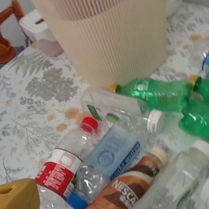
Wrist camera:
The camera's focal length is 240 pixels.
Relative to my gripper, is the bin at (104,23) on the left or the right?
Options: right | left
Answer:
left
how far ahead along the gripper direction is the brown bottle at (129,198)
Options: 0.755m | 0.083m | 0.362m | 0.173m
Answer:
0.173m
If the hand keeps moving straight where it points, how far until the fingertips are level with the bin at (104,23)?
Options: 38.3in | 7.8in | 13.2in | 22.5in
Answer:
13.2in
